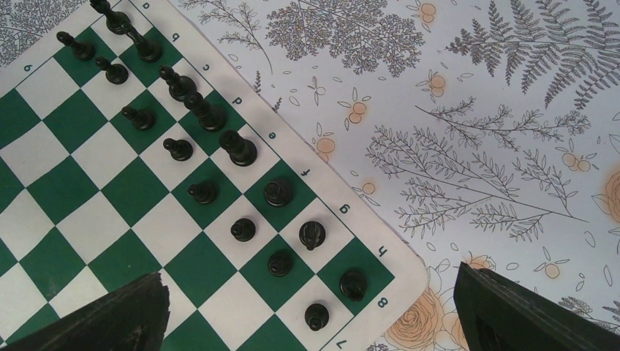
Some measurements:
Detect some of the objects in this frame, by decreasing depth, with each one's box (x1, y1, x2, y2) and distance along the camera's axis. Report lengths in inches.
1. black chess piece: [56, 31, 95, 61], 9.3 in
2. black chess piece: [121, 22, 162, 63], 9.2 in
3. black chess piece: [95, 56, 129, 85], 9.1 in
4. green and white chessboard: [0, 0, 426, 351], 8.9 in
5. black chess piece: [121, 106, 155, 131], 8.8 in
6. black chess piece: [159, 65, 197, 102], 8.8 in
7. black chess piece: [163, 138, 193, 161], 8.6 in
8. black chess piece: [184, 91, 227, 132], 8.4 in
9. black chess piece: [187, 181, 218, 204], 8.3 in
10. black chess piece: [230, 218, 256, 242], 8.1 in
11. black chess piece: [263, 179, 293, 207], 8.1 in
12. black chess piece: [268, 251, 292, 277], 8.1 in
13. black chess piece: [219, 129, 257, 167], 8.0 in
14. black chess piece: [299, 221, 326, 251], 7.9 in
15. black chess piece: [304, 303, 329, 331], 7.8 in
16. black chess piece: [339, 271, 368, 302], 7.4 in

